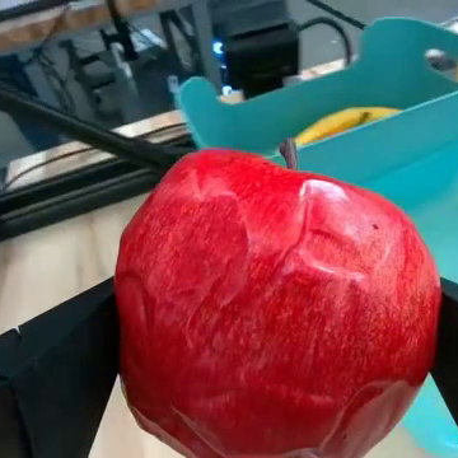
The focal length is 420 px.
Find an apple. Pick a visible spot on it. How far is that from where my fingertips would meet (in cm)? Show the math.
Where the fingertips would meet: at (278, 297), depth ≈ 10.9 cm
Apple: at (277, 305), depth ≈ 7.2 cm
Forward = object depth - fingertip depth = 7.2 - 10.9 = -3.7 cm
Right of the fingertips ≈ -0.4 cm
Down from the fingertips ≈ -0.5 cm
Total distance = sqrt(forward^2 + right^2 + down^2) = sqrt((-3.7)^2 + (-0.4)^2 + (-0.5)^2) = 3.8 cm
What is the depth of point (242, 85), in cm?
46.2
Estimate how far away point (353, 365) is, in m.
0.07
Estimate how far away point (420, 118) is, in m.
0.32
